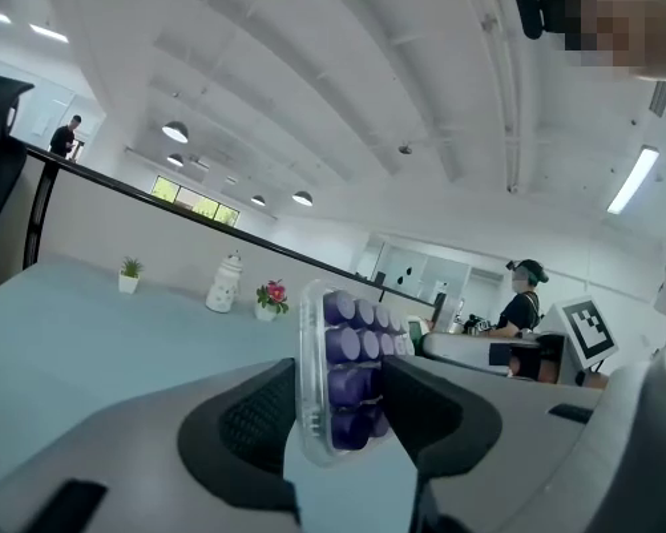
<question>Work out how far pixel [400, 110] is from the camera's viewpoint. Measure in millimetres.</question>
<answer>2522 mm.</answer>
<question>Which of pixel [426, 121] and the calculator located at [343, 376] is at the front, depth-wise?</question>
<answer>The calculator located at [343, 376].</answer>
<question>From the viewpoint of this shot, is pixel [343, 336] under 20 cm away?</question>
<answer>Yes.</answer>
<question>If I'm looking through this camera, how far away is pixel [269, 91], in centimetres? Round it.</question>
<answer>274 cm.</answer>
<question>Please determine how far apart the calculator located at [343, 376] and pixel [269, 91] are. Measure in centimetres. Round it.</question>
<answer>425 cm.</answer>
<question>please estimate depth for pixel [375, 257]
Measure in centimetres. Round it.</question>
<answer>551 cm.</answer>
